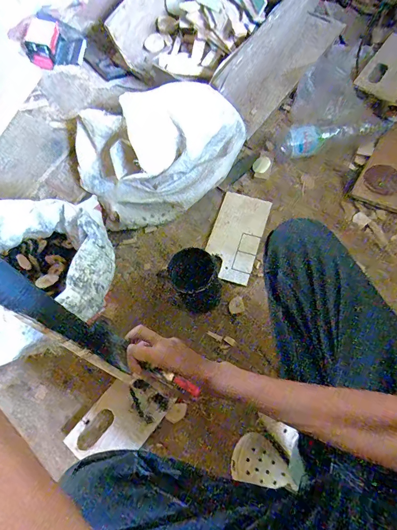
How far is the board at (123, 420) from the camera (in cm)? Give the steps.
Edge pixels: (129, 386), (71, 452)
Actual size ≈ 18.2 cm
Size in pixels = sqrt((129 - 71)^2 + (452 - 386)^2) = 88 px
Focal length ≈ 320 px
Depth = focal length * actual size / size in pixels = 320 * 18.2 / 88 = 66.2 cm
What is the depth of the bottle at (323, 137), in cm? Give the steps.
Edge pixels: (283, 137), (387, 131)
Actual size ≈ 29.7 cm
Size in pixels = sqrt((387 - 283)^2 + (137 - 131)^2) = 104 px
Depth = focal length * actual size / size in pixels = 320 * 29.7 / 104 = 91.4 cm
